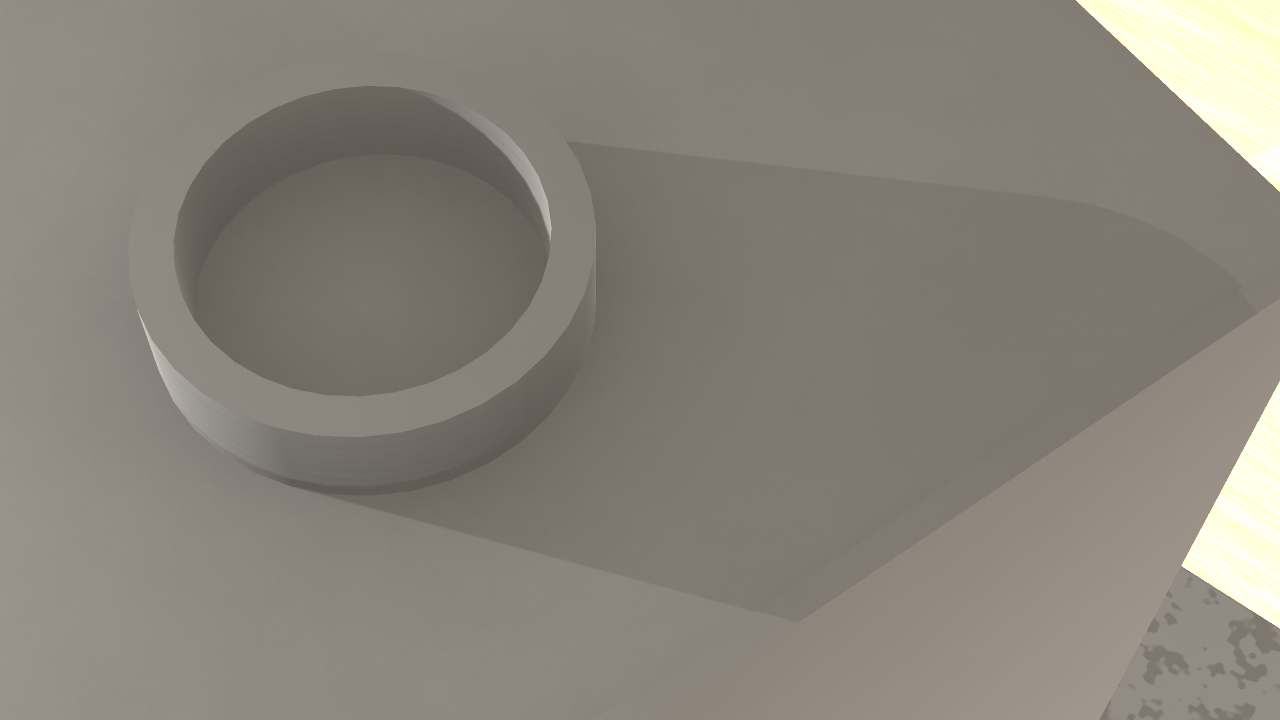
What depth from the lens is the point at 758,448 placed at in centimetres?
42.8

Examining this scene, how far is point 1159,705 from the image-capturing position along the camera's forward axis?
2.452 feet

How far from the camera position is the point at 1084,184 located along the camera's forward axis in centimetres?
46.4

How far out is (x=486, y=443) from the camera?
1.374ft

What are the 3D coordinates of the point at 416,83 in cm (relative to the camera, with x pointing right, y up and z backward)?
(-4.7, 5.8, -44.6)

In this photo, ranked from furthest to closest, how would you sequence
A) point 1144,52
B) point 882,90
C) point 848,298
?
point 1144,52 → point 882,90 → point 848,298

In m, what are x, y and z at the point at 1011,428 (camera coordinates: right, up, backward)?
(0.076, -0.014, -0.432)

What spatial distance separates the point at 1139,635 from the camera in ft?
2.048

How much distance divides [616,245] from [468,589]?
86 millimetres

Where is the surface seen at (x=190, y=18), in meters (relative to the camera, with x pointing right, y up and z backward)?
(-0.103, 0.079, -0.485)

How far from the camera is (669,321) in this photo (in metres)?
0.444

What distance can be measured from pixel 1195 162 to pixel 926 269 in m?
0.068

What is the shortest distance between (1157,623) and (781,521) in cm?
38.4

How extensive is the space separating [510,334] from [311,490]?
0.052m

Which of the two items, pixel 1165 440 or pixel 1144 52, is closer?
pixel 1165 440

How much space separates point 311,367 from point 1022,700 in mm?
251

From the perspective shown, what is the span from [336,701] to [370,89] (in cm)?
13.1

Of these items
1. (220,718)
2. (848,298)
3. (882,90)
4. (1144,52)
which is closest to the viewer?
(220,718)

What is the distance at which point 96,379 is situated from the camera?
1.427ft

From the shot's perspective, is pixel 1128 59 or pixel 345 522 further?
pixel 1128 59

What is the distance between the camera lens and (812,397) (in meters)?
0.435

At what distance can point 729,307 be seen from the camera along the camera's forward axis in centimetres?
44.6

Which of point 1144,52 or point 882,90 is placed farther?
point 1144,52
